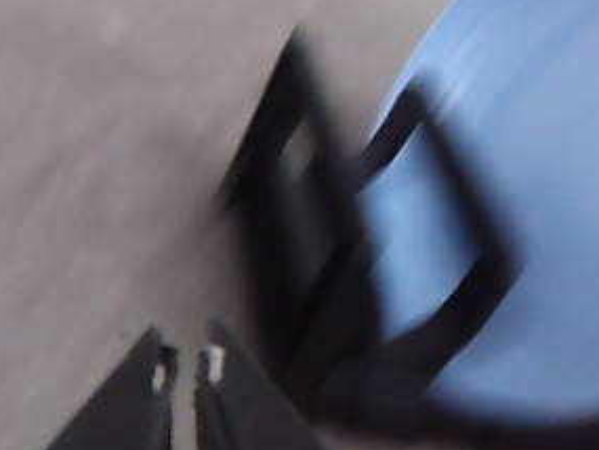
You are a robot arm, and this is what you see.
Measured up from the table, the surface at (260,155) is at 29 mm.
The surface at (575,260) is 63 mm above the table.
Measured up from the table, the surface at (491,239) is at 73 mm.
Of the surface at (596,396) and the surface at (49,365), the surface at (596,396) is higher.
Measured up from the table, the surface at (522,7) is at 103 mm.
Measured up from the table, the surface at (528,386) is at 41 mm.
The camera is 226 mm above the table.
